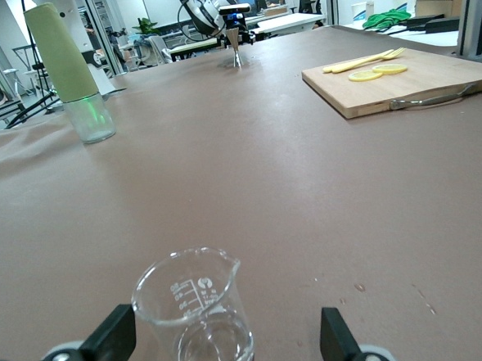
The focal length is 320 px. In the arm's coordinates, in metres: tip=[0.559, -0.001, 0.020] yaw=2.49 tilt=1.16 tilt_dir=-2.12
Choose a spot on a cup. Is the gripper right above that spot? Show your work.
Cup: pixel (186, 295)
Going straight down, the gripper lands at: (241, 341)
Offset right in the picture ≈ -0.028 m
Offset up in the picture ≈ 0.018 m
Picture right, in the arm's axes = (cos(yaw), sin(yaw)) = (cos(2.49), sin(2.49)) = (-0.795, 0.606)
Picture up, in the arm's axes = (-sin(yaw), cos(yaw)) = (-0.606, -0.795)
Move = offset right * picture right + offset up * picture up = -0.028 * (-0.795, 0.606) + 0.018 * (-0.606, -0.795) = (0.011, -0.031) m
Target = tip + move = (0.559, -0.001) + (0.011, -0.031) = (0.570, -0.032) m
Length of the move = sqrt(0.011^2 + (-0.031)^2) = 0.033 m
Lined up (within 0.02 m)? 0.033 >= 0.02, so no
